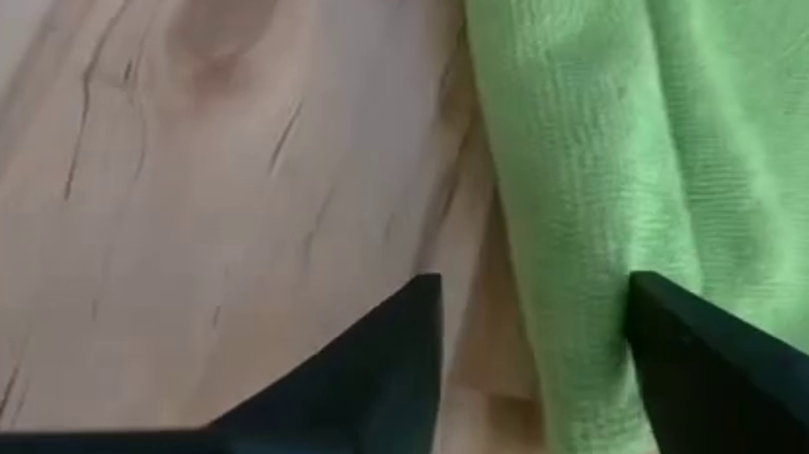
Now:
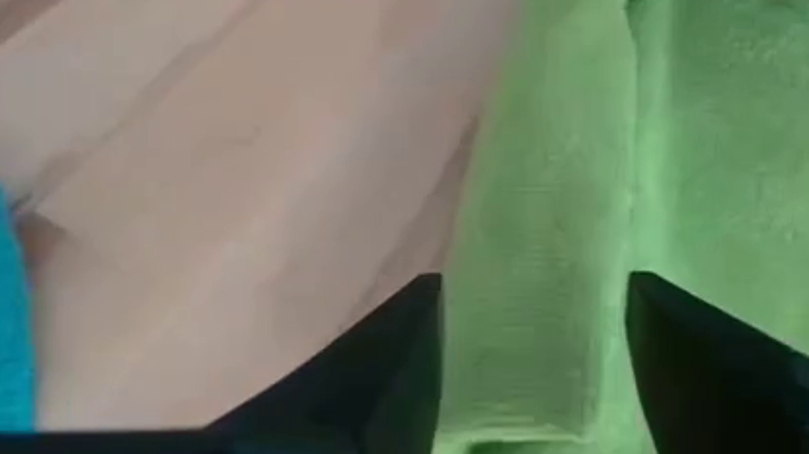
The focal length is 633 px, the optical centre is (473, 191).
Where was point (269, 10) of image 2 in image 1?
out of view
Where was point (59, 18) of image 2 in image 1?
out of view
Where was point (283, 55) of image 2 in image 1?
out of view
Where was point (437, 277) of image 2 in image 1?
on the gripper
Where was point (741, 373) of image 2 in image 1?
on the gripper
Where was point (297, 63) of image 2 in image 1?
out of view
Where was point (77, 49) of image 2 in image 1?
out of view
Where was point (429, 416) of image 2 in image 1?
on the gripper
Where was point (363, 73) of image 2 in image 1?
out of view
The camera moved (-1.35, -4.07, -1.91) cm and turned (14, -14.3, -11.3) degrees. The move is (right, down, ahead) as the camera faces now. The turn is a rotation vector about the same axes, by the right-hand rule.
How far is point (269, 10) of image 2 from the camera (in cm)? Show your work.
Same point in image 1: out of view, so can't triangulate
Depth by eye: about 19.2 cm
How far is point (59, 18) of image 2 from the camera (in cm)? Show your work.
Same point in image 1: out of view, so can't triangulate
Depth by eye: about 17.7 cm
